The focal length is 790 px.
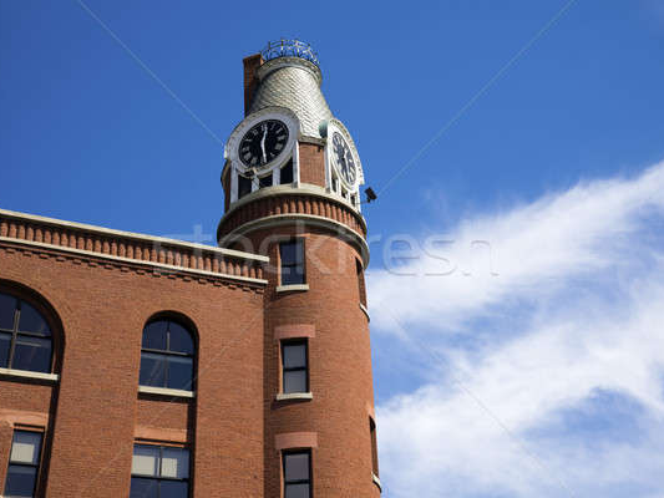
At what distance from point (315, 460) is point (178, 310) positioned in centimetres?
743

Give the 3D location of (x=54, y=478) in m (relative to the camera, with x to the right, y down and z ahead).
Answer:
(-8.58, 7.09, 24.25)

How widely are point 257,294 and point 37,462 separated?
33.5 ft

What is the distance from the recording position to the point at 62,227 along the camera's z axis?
1126 inches

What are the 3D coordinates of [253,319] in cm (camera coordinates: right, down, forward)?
(-304, 272, 3044)

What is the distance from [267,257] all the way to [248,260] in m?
0.81

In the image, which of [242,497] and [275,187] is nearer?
[242,497]

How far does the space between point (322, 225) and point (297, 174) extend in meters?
2.66

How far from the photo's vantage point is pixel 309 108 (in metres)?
37.0

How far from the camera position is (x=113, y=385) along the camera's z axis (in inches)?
1046

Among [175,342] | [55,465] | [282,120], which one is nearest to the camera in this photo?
[55,465]

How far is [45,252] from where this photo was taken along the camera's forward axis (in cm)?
2793

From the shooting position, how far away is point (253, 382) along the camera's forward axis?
2901cm

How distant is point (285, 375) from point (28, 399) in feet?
29.7

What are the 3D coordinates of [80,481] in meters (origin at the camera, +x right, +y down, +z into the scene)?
(-7.86, 7.25, 24.54)

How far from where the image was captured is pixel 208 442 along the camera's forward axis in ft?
88.8

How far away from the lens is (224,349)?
2926 cm

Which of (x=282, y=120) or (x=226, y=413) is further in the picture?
(x=282, y=120)

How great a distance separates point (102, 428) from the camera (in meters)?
25.7

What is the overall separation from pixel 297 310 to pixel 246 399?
402 cm

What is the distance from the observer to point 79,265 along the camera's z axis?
2828 centimetres

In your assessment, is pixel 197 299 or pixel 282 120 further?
pixel 282 120

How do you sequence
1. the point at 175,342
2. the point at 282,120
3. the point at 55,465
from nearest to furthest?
the point at 55,465
the point at 175,342
the point at 282,120
